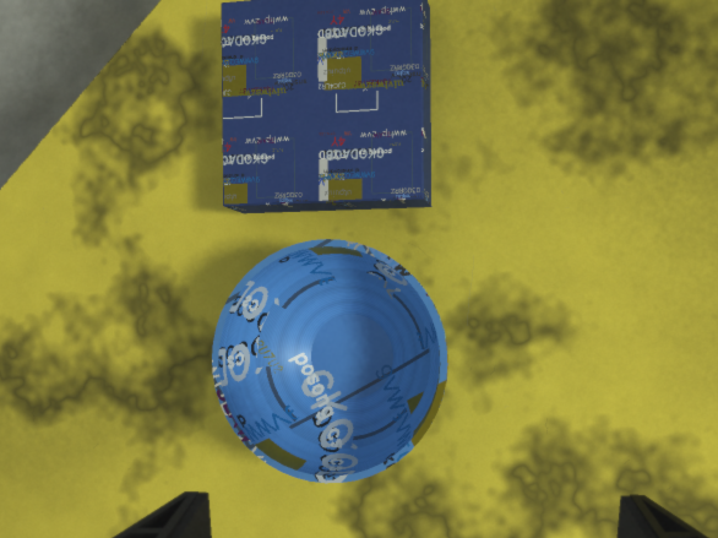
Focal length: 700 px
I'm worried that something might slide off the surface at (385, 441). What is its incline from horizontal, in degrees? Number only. 58
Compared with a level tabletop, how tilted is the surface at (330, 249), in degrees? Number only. 76
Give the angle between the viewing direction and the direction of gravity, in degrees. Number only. 15
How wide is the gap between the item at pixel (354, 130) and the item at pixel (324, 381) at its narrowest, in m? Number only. 0.023
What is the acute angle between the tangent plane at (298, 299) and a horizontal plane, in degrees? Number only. 44
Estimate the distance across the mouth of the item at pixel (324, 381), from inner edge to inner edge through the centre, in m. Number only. 0.101
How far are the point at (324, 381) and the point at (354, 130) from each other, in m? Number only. 0.123
